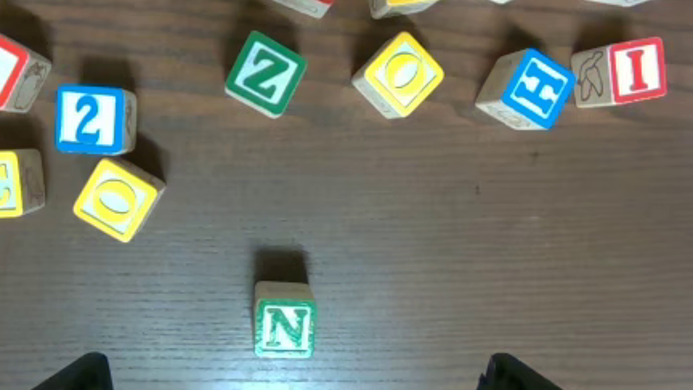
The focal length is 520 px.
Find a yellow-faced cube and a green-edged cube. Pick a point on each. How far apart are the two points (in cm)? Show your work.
Yellow-faced cube: pixel (122, 191), depth ≈ 24.0 cm
Green-edged cube: pixel (265, 77), depth ≈ 24.1 cm
Gap across the image ≈ 8.4 cm
Depth gap = 24.1 − 24.0 = 0.1 cm
Total distance = √(gap across the image² + depth gap²) = √(8.4² + 0.1²) = 8.4 cm
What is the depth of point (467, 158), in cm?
28.7
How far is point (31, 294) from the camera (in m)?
0.27
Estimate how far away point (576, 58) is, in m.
0.28
